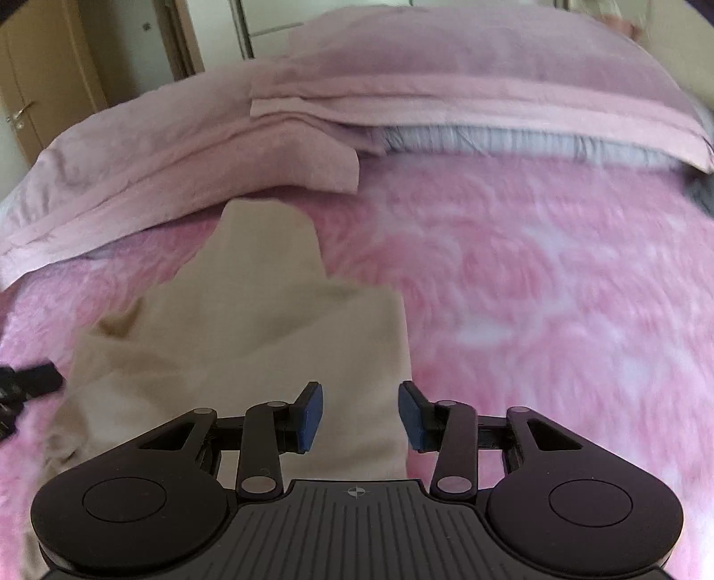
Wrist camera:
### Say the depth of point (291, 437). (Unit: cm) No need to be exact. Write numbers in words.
ten centimetres

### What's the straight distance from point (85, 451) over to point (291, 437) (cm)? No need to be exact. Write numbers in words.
twenty-six centimetres

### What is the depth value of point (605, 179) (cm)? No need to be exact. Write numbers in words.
thirty-six centimetres

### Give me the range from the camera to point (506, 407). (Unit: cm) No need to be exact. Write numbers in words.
twenty centimetres

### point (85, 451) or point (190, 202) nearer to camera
point (85, 451)

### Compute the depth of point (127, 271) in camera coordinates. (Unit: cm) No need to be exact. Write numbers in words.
thirty-seven centimetres

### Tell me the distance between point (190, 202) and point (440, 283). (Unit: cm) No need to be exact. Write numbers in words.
thirty-two centimetres

